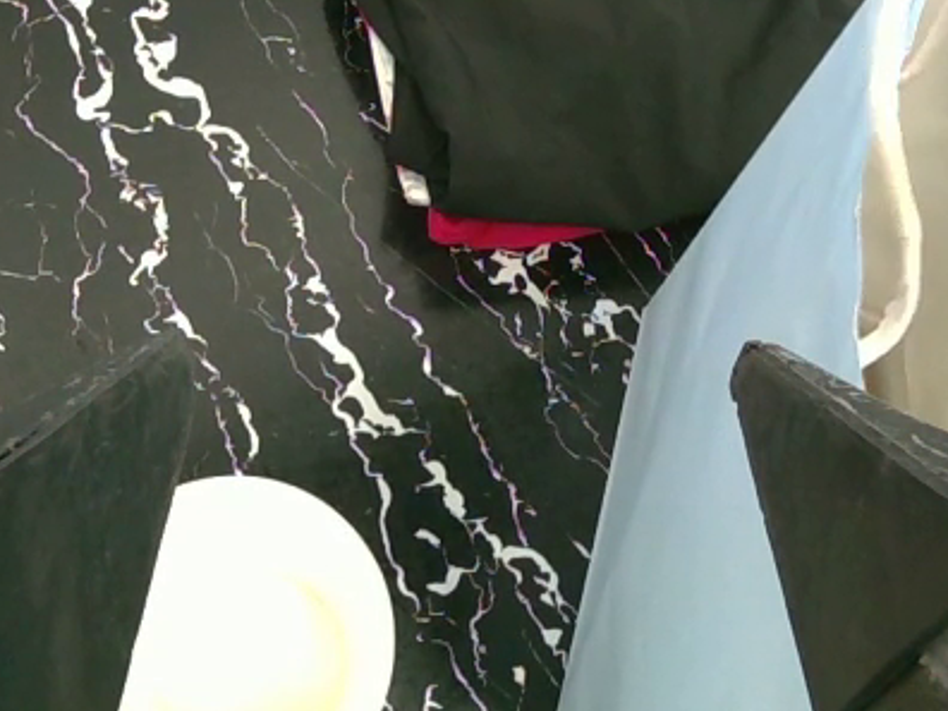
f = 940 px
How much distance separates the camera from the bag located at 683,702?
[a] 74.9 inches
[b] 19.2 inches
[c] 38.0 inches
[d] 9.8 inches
[d]
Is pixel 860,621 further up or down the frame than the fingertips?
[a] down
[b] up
[a]
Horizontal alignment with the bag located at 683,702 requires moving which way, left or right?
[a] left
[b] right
[b]
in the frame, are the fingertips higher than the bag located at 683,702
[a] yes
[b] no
[a]
